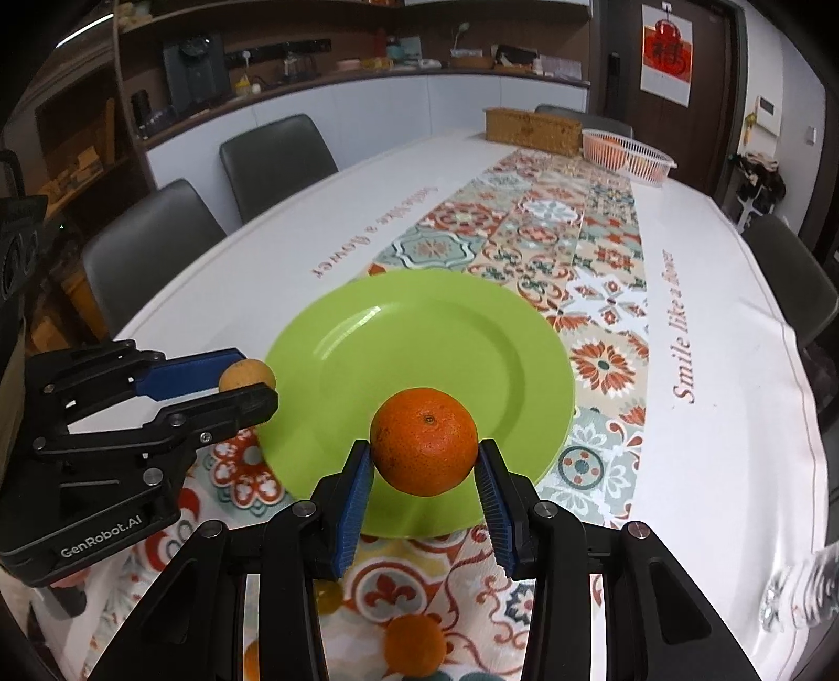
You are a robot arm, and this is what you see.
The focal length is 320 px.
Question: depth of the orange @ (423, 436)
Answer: 106 millimetres

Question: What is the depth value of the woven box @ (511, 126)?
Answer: 664 millimetres

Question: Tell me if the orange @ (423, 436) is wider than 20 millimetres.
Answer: yes

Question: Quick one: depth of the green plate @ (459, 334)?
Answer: 250 millimetres

